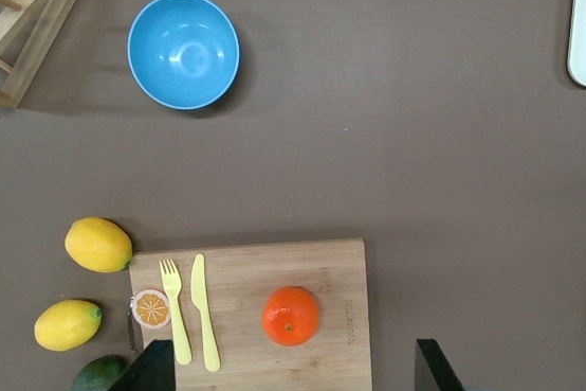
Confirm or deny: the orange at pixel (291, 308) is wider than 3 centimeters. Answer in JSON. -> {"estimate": true}
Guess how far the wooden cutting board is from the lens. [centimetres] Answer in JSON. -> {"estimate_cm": 58.7}
